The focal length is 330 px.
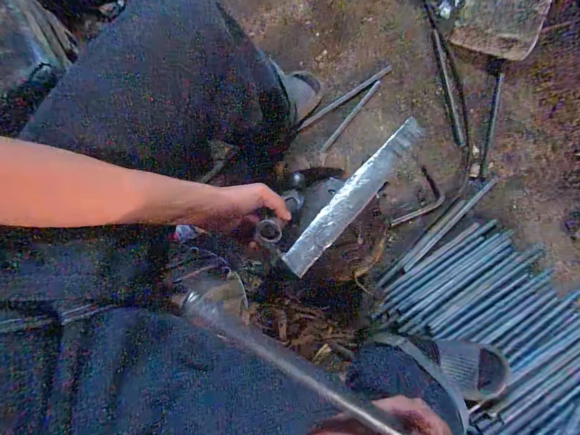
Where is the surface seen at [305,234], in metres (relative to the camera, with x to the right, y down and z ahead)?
(0.022, 0.024, 0.462)

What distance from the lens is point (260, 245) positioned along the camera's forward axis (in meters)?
0.445

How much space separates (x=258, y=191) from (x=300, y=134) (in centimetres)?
46.5

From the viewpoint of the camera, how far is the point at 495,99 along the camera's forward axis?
87.6cm

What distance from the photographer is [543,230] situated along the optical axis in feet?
2.566

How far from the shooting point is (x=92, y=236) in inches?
13.74

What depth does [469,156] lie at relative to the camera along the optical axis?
2.772 feet

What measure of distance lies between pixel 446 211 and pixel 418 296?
0.227 m

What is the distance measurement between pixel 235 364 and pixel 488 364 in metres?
0.585

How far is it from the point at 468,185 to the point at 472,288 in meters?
0.255

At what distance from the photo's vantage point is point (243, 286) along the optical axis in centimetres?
41.6

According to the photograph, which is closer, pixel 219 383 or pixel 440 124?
pixel 219 383

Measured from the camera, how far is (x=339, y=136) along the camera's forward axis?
852 millimetres

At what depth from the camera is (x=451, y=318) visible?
736mm

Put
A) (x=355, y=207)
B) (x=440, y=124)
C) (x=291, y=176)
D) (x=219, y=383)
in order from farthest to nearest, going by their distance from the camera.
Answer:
(x=440, y=124), (x=291, y=176), (x=355, y=207), (x=219, y=383)

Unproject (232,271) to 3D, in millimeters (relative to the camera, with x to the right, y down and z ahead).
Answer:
(-73, 69, 417)

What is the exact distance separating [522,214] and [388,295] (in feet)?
1.278

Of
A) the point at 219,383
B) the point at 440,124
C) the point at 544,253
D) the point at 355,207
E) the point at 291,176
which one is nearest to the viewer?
the point at 219,383

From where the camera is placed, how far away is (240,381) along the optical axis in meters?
0.350

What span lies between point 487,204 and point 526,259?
15.2cm

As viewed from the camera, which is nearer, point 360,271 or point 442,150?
point 360,271

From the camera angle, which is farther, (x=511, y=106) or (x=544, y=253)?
(x=511, y=106)

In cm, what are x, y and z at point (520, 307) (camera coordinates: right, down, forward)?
(51.8, 20.2, 73.2)
